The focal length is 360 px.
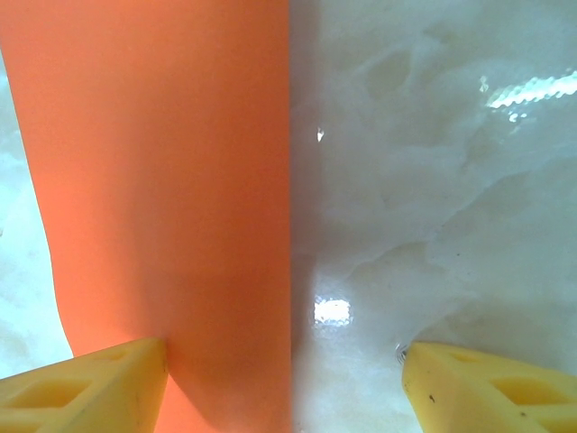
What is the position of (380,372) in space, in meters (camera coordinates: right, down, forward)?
(0.024, 0.040, 0.093)

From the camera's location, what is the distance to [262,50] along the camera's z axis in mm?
74

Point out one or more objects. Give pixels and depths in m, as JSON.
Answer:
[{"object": "paper", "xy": [162, 180], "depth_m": 0.087}]

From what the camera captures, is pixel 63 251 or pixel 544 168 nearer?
pixel 544 168

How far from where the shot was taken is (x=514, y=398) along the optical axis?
7.1cm

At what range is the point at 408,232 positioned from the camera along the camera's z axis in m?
0.079

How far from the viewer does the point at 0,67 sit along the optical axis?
0.096 meters

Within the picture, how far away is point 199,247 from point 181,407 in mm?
54

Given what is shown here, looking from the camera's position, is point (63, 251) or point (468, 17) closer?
point (468, 17)

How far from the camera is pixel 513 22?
0.063 m

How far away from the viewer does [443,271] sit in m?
0.080

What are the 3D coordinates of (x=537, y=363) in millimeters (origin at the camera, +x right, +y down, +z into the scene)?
(57, 33, 80)

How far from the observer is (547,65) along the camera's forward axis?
0.063 metres

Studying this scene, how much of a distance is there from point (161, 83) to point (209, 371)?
0.076 m

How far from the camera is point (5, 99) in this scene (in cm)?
9.9

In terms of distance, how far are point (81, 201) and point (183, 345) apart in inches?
1.94

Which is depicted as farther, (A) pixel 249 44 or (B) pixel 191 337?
(B) pixel 191 337
